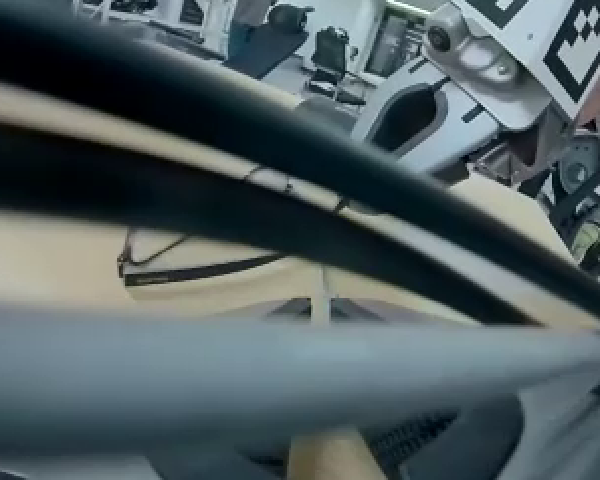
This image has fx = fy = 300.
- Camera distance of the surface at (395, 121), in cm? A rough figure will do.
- I'd say 18 centimeters.
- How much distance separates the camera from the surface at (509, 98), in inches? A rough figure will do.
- The depth is 5 inches.
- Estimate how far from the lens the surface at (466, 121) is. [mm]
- It's about 140 millimeters away.
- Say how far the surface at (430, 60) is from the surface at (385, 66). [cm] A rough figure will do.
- Looks like 489 centimeters.
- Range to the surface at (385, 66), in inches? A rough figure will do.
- Approximately 161 inches.
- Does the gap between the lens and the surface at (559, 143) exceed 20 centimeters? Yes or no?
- no
